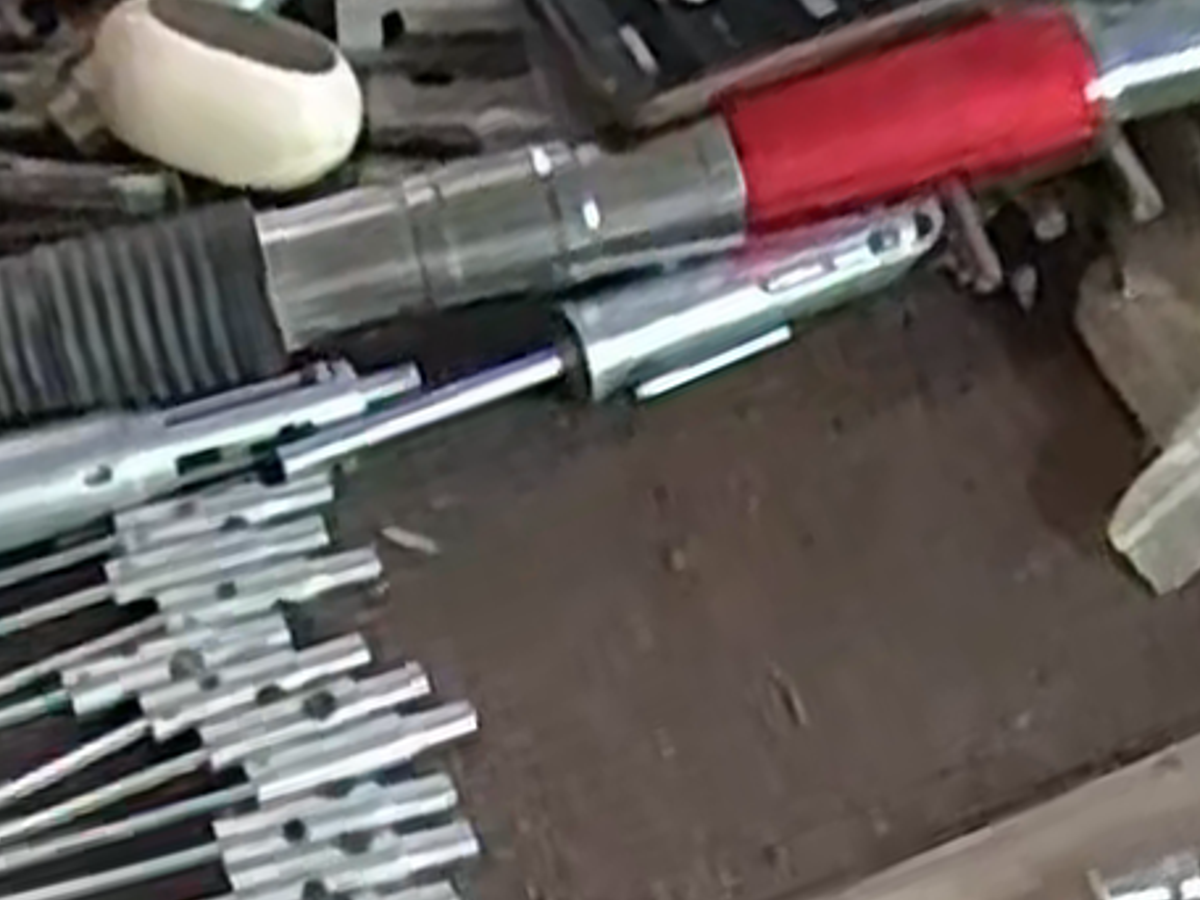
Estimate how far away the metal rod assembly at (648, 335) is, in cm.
49.4
